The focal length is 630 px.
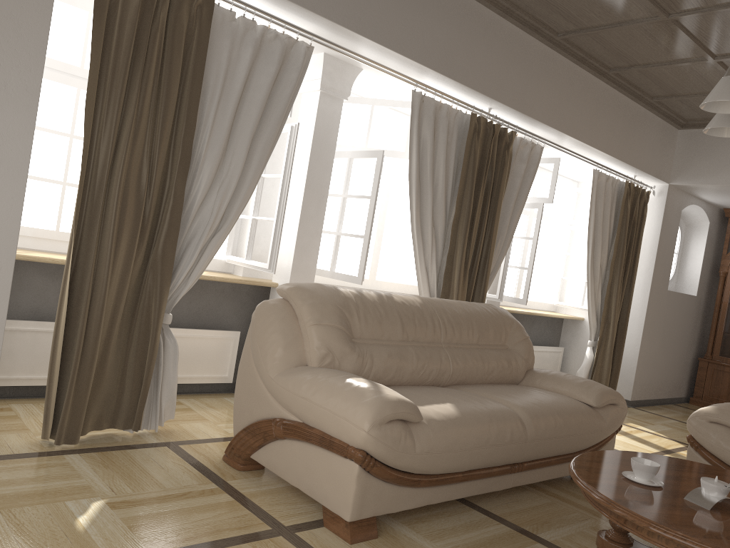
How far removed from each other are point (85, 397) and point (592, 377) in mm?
4805

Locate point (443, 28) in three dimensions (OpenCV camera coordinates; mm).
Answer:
(499, -1557, 4007)

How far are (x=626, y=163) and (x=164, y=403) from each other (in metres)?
4.56

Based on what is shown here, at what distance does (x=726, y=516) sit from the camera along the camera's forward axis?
2165mm

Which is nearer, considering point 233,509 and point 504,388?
point 233,509

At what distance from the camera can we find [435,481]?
2630 mm

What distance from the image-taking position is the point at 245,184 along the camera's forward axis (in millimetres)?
3427

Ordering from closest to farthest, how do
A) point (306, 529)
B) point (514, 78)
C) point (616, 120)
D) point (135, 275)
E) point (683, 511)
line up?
1. point (683, 511)
2. point (306, 529)
3. point (135, 275)
4. point (514, 78)
5. point (616, 120)

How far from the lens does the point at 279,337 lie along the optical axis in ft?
9.49

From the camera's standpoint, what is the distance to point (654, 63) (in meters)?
4.87

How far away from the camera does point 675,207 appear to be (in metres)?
6.58

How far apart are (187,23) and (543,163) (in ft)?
12.0

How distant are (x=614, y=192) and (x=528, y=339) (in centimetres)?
276

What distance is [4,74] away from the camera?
2.46 meters

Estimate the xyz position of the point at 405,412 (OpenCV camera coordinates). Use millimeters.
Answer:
(160, 538, 2464)

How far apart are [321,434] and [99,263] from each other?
1307 millimetres

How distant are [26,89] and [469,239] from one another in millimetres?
2986

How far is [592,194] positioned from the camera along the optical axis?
5803mm

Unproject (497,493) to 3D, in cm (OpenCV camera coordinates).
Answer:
(67, 111, 319)

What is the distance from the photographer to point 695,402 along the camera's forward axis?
729 centimetres

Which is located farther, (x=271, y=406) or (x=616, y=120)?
(x=616, y=120)

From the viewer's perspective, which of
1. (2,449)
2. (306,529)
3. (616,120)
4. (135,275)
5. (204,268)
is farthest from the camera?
(616,120)

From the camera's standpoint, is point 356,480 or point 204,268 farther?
point 204,268
